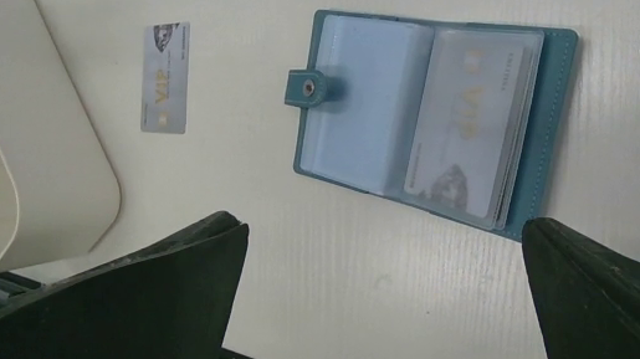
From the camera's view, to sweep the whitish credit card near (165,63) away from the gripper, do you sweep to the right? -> no
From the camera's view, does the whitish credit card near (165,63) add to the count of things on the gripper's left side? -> yes
